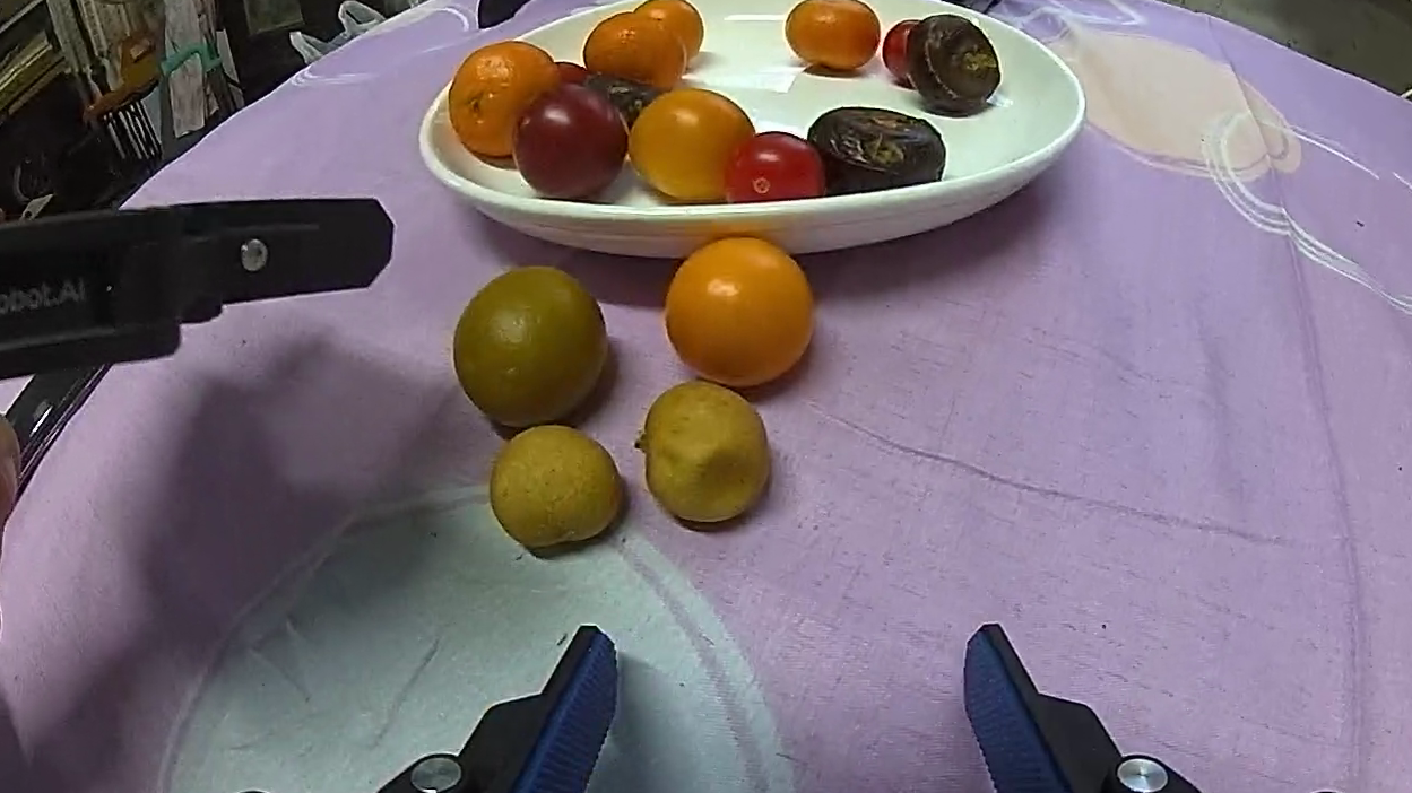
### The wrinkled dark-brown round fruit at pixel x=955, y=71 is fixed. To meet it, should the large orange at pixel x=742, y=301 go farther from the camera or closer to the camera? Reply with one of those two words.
Farther

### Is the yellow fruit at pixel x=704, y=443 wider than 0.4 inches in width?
Yes

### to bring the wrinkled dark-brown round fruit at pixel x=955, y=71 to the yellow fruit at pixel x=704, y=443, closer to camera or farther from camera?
Closer

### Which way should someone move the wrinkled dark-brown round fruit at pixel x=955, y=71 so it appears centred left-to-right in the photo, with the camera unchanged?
Left

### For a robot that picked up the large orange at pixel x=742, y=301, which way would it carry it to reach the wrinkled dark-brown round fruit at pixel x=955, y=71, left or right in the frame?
Right

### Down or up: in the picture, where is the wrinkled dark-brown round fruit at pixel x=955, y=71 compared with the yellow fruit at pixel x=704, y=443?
Up

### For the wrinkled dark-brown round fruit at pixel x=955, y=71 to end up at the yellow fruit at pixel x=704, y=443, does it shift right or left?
Left

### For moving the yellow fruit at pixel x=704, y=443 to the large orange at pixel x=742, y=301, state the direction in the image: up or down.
Up

